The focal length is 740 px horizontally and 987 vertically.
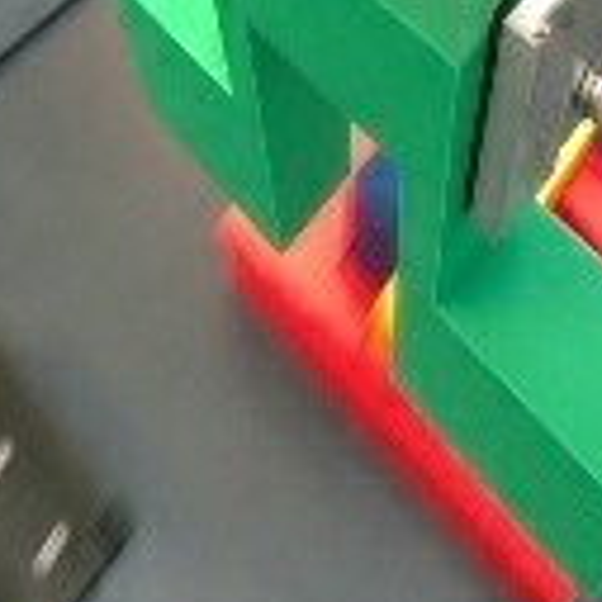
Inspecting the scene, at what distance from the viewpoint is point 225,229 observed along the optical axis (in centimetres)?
41.9

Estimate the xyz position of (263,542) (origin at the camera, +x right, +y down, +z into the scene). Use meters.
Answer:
(-0.020, 0.096, 0.402)

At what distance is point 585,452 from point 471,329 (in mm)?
27

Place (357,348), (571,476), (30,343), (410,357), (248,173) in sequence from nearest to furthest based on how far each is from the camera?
(571,476)
(410,357)
(248,173)
(357,348)
(30,343)

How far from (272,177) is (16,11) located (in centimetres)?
41.6

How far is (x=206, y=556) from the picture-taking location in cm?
40.1

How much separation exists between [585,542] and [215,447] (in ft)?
0.951

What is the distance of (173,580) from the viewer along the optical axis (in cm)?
39.8

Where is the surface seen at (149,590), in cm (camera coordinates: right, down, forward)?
(-7.8, 11.2, 39.6)

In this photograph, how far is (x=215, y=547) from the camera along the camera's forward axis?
1.320 feet

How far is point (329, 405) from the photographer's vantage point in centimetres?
42.7

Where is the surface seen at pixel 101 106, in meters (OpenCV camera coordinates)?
(-0.137, -0.101, 0.509)

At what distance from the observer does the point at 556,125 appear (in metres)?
0.112

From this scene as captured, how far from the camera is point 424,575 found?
1.289ft

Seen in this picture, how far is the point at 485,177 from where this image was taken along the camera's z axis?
122mm

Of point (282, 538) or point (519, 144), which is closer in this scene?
point (519, 144)

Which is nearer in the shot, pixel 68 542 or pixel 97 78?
pixel 68 542

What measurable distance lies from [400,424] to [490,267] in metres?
0.236

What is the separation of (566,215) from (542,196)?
48mm

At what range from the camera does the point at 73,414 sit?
1.410 feet

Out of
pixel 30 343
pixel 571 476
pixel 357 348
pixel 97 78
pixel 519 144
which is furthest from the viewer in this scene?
pixel 97 78

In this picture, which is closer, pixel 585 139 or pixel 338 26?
pixel 338 26

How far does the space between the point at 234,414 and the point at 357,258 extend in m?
0.100
